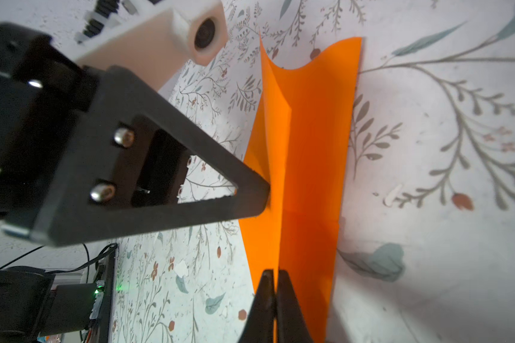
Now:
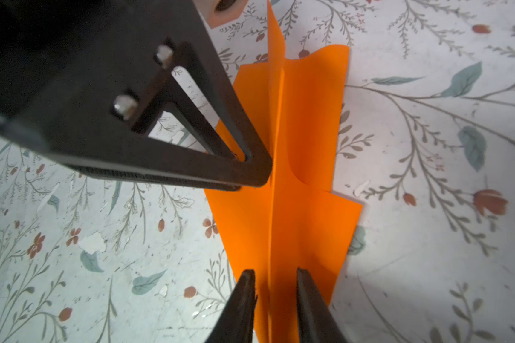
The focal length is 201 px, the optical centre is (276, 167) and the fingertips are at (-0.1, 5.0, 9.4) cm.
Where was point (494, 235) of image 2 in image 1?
out of view
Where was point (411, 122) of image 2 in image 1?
[453, 91]
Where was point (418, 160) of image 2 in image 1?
[470, 143]
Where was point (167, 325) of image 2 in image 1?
out of view
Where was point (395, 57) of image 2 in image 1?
[420, 11]
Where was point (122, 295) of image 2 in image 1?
[200, 313]
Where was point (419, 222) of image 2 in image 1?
[482, 233]
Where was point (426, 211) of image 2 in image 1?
[492, 216]
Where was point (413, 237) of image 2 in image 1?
[473, 255]
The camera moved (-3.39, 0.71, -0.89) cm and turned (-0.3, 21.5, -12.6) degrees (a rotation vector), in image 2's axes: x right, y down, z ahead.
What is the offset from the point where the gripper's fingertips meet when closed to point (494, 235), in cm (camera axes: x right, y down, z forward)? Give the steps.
Same point in image 1: out of view, so can't triangulate
Depth ≈ 8.4 cm
Right of the camera ≈ 9.2 cm
Down from the camera ≈ 2.7 cm
From the fingertips = (right, down, depth) - fingertips = (9.2, 2.7, 8.4) - (-0.1, 5.0, 9.4) = (9.3, -2.3, -1.0) cm
Between the fingers? no
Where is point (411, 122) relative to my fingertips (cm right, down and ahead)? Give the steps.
Same point in image 1: (453, 91)
Lens distortion: small
Corrected for the turn = (453, 91) rotated by (0.3, -21.5, 12.6) degrees = (358, 131)
Parallax in x = 358 - 411 = -53 px
Pixels from centre = 358 - 276 = 82 px
Depth = (focal length × move right - pixels from centre × move ahead) / parallax = (201 × (-3.39) - 82 × (-0.89)) / (-53) = (-681.39 - (-72.98)) / (-53) = -608.41 / (-53) = 11.5 cm
Right of the camera ≈ 7.8 cm
Down from the camera ≈ -2.4 cm
From the fingertips = (right, down, depth) - fingertips = (7.8, -2.4, 11.5) - (-0.1, 5.0, 9.4) = (7.9, -7.4, 2.1) cm
Between the fingers? no
